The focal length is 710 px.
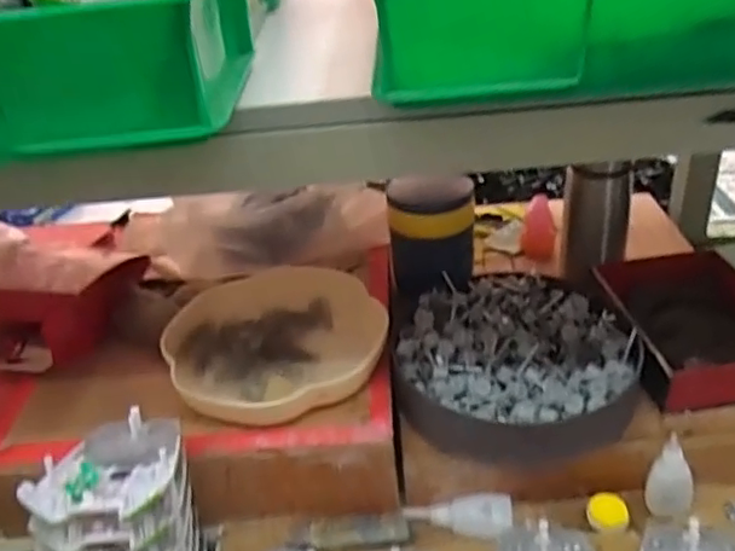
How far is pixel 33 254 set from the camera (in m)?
0.774

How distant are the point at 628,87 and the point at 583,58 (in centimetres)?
3.5

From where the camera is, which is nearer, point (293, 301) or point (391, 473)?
point (391, 473)

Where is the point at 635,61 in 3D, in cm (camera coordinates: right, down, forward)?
(14.8, -11.9, 39.1)

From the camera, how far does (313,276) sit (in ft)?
2.366

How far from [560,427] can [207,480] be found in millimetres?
291

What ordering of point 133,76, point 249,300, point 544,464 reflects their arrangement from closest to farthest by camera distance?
point 133,76 < point 544,464 < point 249,300

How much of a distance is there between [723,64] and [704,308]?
0.352 m

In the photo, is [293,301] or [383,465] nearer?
[383,465]

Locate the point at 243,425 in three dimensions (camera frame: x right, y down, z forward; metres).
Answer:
(-0.101, 0.122, 0.576)

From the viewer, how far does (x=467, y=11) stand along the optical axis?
15.26 inches

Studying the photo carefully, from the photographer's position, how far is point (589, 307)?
0.667 m

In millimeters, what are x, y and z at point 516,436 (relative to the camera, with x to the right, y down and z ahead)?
(117, 127, 556)

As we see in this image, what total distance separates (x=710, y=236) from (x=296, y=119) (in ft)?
2.315

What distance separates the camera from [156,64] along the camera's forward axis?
0.373 metres

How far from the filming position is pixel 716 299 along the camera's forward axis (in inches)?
26.98

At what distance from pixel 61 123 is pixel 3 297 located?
351 mm

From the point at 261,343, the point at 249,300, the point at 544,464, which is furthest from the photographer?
the point at 249,300

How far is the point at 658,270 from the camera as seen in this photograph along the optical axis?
2.378 ft

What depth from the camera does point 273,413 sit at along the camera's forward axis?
22.75 inches

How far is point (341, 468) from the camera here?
0.583 meters

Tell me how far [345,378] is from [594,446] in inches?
8.40

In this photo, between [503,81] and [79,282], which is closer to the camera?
[503,81]
